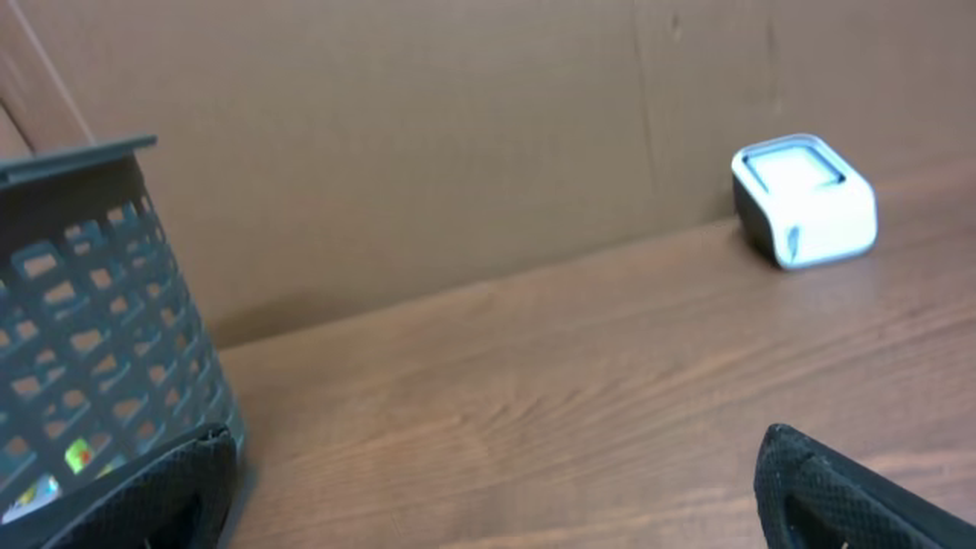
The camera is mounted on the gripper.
Operator: Give me the range from the camera to the grey basket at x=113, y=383.
[A] 11 inches
[B] 7 inches
[C] 5 inches
[D] 17 inches
Robot: A
